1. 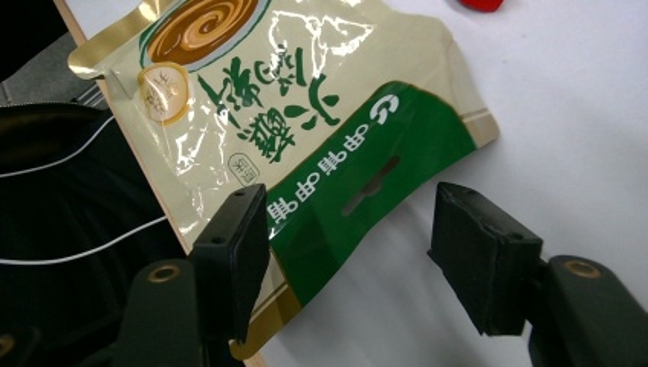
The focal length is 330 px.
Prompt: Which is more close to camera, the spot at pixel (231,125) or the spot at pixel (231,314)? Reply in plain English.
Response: Between the spot at pixel (231,125) and the spot at pixel (231,314), the one closer to the camera is the spot at pixel (231,314).

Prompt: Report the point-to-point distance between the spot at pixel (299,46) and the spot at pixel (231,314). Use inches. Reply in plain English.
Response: distance from the spot at pixel (299,46) to the spot at pixel (231,314) is roughly 4.6 inches

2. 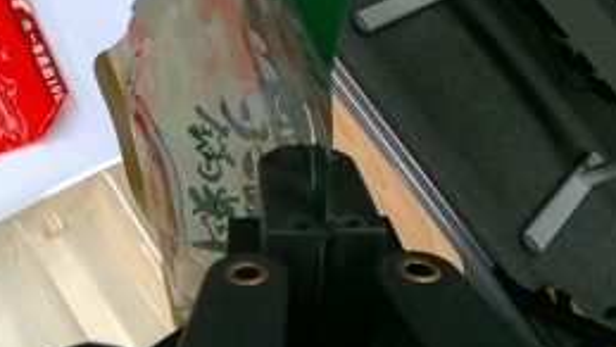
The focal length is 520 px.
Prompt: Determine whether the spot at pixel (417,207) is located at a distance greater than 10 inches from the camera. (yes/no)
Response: Yes.

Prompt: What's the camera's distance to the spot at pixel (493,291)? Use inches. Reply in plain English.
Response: The z-distance from the camera to the spot at pixel (493,291) is 52.9 inches.

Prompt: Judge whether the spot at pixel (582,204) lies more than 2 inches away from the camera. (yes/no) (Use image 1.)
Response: Yes.

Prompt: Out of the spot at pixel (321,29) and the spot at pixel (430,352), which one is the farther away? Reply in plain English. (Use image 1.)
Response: Of the spot at pixel (321,29) and the spot at pixel (430,352), the camera is farther from the spot at pixel (321,29).

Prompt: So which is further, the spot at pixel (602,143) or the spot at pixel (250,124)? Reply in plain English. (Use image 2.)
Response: Measured from the camera, the farther of the spot at pixel (602,143) and the spot at pixel (250,124) is the spot at pixel (602,143).

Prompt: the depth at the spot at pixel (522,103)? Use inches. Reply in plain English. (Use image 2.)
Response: From where the picture was taken, the spot at pixel (522,103) is about 67.2 inches away.

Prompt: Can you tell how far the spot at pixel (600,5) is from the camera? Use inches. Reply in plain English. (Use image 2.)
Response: The distance between the lens and the spot at pixel (600,5) is 56.4 inches.

